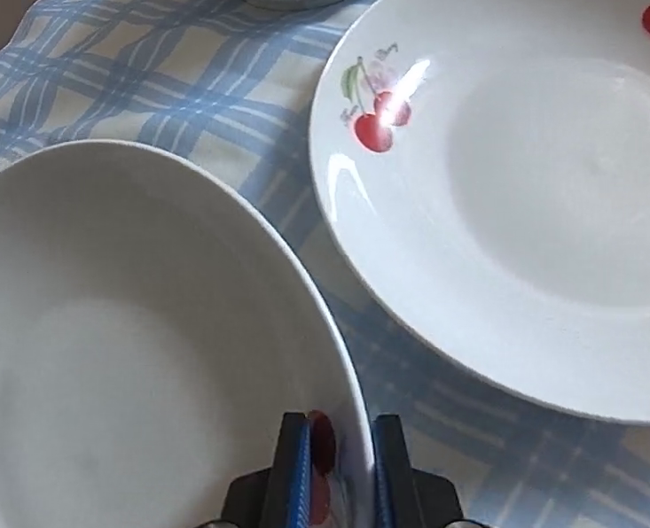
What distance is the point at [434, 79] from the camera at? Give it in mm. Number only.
192
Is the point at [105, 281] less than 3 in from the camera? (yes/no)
No.
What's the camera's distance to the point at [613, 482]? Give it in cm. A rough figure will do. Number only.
13
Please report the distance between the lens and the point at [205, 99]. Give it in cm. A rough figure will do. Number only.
20
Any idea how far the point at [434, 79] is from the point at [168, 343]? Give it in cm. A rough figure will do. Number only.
13
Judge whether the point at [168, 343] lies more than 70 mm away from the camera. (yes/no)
Yes.
